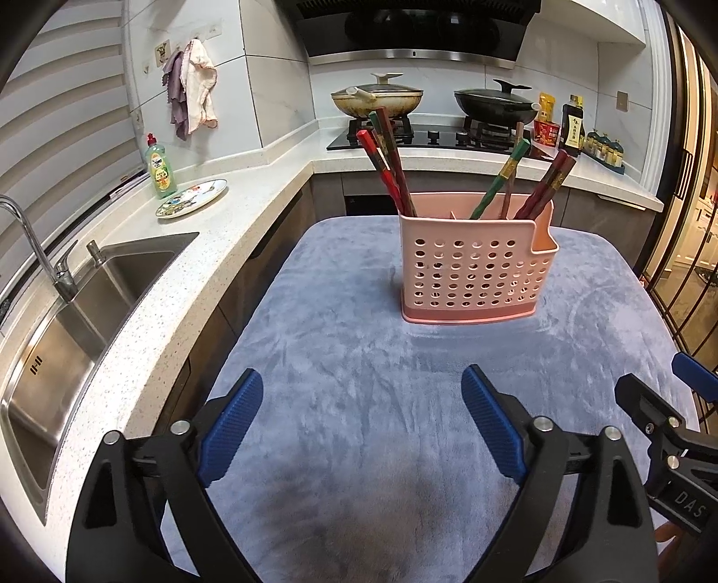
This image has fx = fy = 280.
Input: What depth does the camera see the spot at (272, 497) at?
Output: About 193 millimetres from the camera.
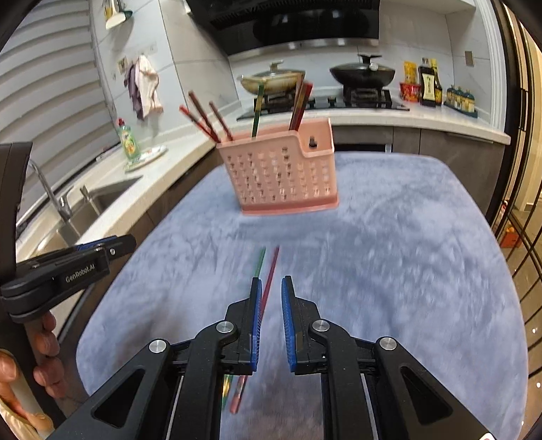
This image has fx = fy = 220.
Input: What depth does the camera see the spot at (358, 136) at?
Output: About 739 millimetres from the camera.
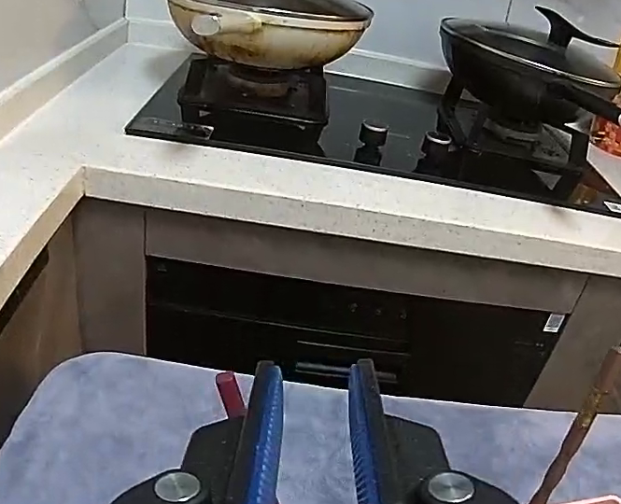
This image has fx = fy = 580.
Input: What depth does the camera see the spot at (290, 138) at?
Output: About 785 millimetres from the camera.
